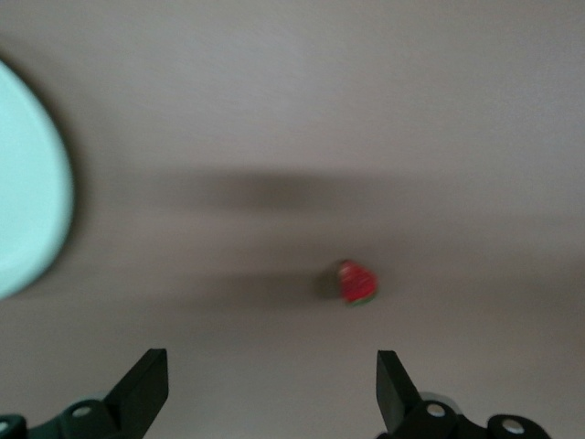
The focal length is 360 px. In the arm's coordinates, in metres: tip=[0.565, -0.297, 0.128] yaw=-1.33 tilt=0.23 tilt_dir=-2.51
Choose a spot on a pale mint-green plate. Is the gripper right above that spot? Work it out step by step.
Pale mint-green plate: at (35, 169)
Where the gripper would land: (267, 249)
Error right in the picture: about -0.164 m
Error up in the picture: about 0.073 m
Picture right, in the arm's axes = (cos(yaw), sin(yaw)) = (cos(-1.33), sin(-1.33)) = (0.238, -0.971)
Picture up, in the arm's axes = (-sin(yaw), cos(yaw)) = (0.971, 0.238)
Move = error right * picture right + error up * picture up = -0.164 * (0.238, -0.971) + 0.073 * (0.971, 0.238) = (0.032, 0.177) m
New position = tip + move = (0.565, -0.297) + (0.032, 0.177) = (0.597, -0.120) m
Length of the move = sqrt(0.032^2 + 0.177^2) = 0.180 m
Lined up (within 0.02 m)? 0.180 >= 0.02, so no
